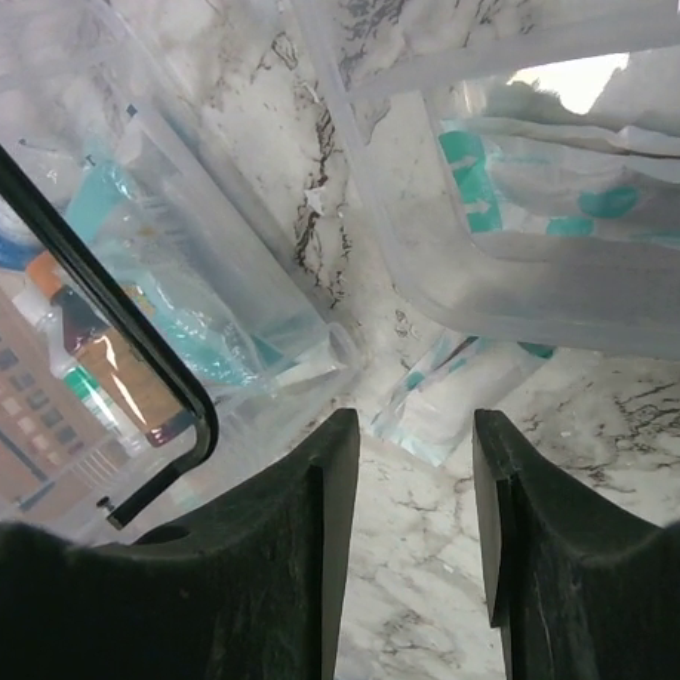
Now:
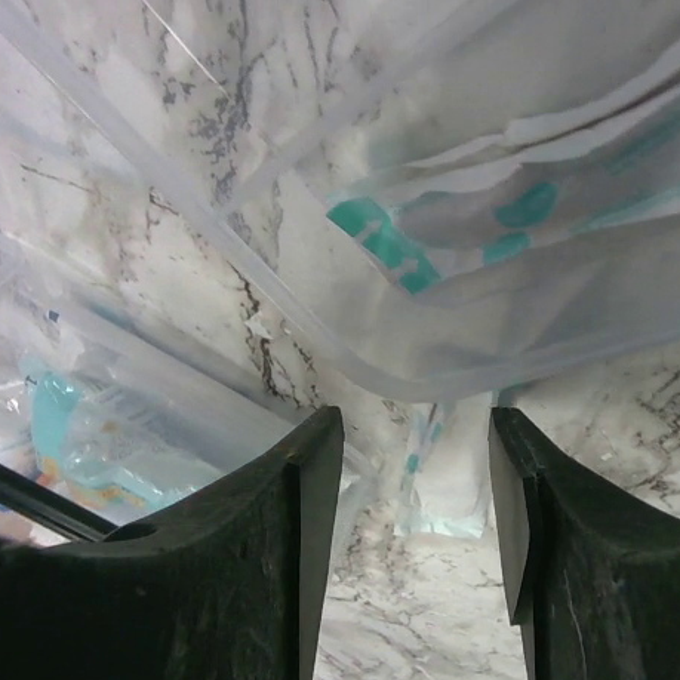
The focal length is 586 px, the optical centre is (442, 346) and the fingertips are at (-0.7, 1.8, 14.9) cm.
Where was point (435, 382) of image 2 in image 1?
[463, 315]
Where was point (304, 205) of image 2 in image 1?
[413, 112]
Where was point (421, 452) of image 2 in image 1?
[430, 375]
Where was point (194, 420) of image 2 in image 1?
[221, 256]
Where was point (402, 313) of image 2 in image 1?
[454, 243]
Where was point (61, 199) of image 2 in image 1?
[186, 7]
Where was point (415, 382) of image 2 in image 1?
[447, 309]
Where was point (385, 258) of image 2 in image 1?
[464, 192]
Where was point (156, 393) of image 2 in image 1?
[196, 219]
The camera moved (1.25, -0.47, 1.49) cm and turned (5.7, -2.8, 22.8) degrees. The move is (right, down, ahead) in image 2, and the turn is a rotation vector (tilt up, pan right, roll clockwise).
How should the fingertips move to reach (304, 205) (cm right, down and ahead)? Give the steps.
Match in image 1: (413, 112)
Lens distortion: small
Corrected for the turn = (413, 112) rotated by (-5.7, 2.8, -22.8) degrees = (367, 199)
Shift in x = 367 − 304 = 63 px
Pixels from centre = 367 − 442 = -75 px
Depth = (focal length × move right − pixels from centre × move ahead) / shift = (586 × 1.25 − (-75) × 1.49) / 63 = (732.5 − (-111.75)) / 63 = 844.25 / 63 = 13.4 cm
Right of the camera = (x − centre x) × depth / focal length = (304 − 442) × 13.4 / 586 = -3.2 cm
Down from the camera = (y − centre y) × depth / focal length = (205 − 346) × 13.4 / 586 = -3.2 cm
Offset = (right, down, depth) − fingertips = (-3.2, -3.2, 13.4) − (-0.7, 1.8, 14.9) = (-2.5, -5.0, -1.5) cm
Between the fingers? no
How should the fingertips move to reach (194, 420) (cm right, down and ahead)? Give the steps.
Match in image 1: (221, 256)
Lens distortion: small
Corrected for the turn = (221, 256) rotated by (-5.7, 2.8, -22.8) degrees = (247, 399)
Shift in x = 247 − 194 = 53 px
Pixels from centre = 247 − 442 = -195 px
Depth = (focal length × move right − pixels from centre × move ahead) / shift = (586 × 1.25 − (-195) × 1.49) / 53 = (732.5 − (-290.55)) / 53 = 1023.05 / 53 = 19.3 cm
Right of the camera = (x − centre x) × depth / focal length = (194 − 442) × 19.3 / 586 = -8.2 cm
Down from the camera = (y − centre y) × depth / focal length = (420 − 346) × 19.3 / 586 = 2.4 cm
Offset = (right, down, depth) − fingertips = (-8.2, 2.4, 19.3) − (-0.7, 1.8, 14.9) = (-7.5, 0.6, 4.4) cm
Between the fingers? no
